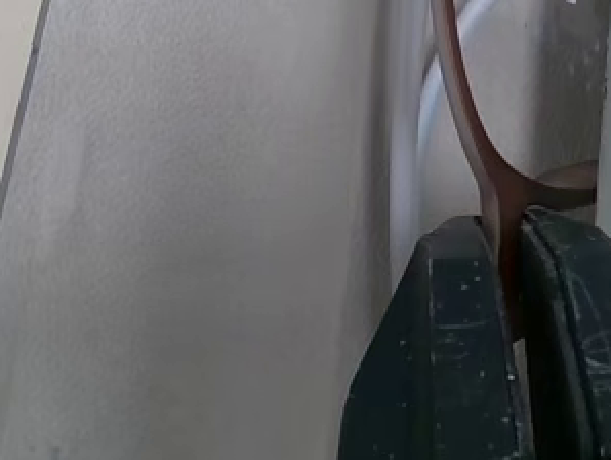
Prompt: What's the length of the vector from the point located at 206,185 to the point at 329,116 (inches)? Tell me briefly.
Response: Estimated: 1.0 in.

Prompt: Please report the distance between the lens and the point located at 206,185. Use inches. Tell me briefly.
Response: Somewhere near 5.6 in.

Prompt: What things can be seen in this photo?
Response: A broad grey surface, dark scuffed gripper jaws, a curved brown object held between them, and a pale tube-like shape behind.

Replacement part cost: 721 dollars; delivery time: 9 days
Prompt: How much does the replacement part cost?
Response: 721 dollars

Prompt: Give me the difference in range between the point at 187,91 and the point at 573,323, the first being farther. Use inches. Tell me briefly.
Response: My estimate is 2.9 in.

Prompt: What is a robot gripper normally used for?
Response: It is used to grasp, hold and move objects.

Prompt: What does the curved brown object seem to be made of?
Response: Possibly brown plastic

